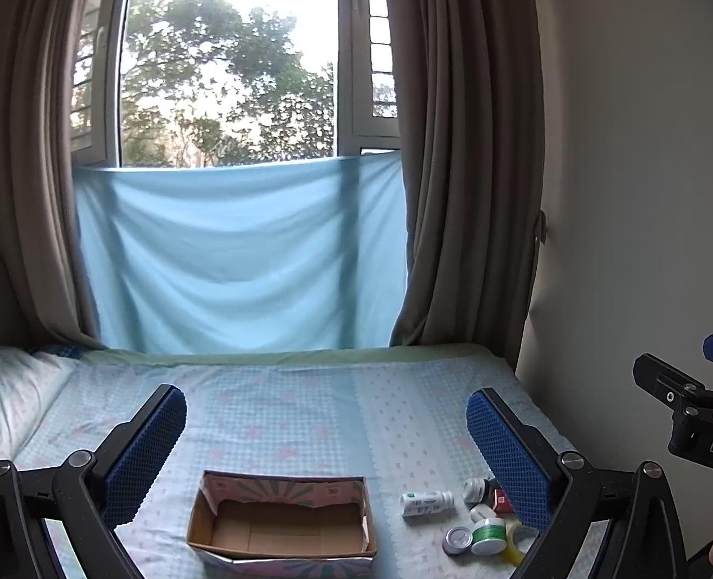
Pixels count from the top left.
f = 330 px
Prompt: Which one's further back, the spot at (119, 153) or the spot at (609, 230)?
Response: spot at (119, 153)

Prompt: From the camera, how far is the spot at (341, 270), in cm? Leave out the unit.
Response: 123.5

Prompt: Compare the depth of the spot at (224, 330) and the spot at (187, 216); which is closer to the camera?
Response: spot at (187, 216)

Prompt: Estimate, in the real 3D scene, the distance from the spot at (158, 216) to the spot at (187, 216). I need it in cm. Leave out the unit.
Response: 11.8

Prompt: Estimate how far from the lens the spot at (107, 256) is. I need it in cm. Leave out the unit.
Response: 106.0

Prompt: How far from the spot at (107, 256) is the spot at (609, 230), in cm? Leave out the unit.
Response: 173.2

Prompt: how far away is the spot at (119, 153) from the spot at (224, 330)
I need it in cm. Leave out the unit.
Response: 83.7

